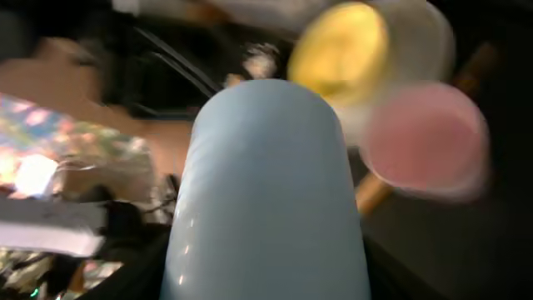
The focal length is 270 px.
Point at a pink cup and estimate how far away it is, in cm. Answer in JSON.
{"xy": [425, 148], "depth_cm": 18.9}
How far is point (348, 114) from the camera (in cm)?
33.2
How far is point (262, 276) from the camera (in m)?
0.062
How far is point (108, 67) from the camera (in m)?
0.179
